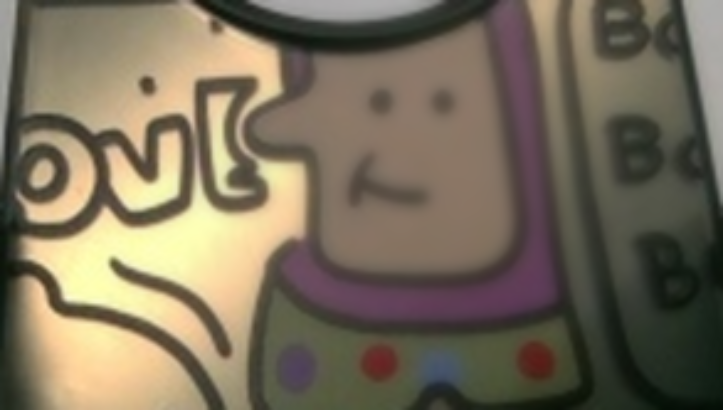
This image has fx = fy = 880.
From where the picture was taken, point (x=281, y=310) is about 8.2 cm away.
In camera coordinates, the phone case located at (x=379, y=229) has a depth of 8.6 cm.
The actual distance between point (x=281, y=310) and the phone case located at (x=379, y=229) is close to 1.2 cm.
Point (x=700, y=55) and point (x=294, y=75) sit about 18.1 cm from each other.
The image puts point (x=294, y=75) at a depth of 9.0 cm.
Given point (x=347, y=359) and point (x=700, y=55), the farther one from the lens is point (x=700, y=55).
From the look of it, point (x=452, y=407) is 8.1 cm from the camera.
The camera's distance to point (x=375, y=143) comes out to 8.8 cm.
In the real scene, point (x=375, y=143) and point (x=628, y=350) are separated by 3.0 cm, point to point.
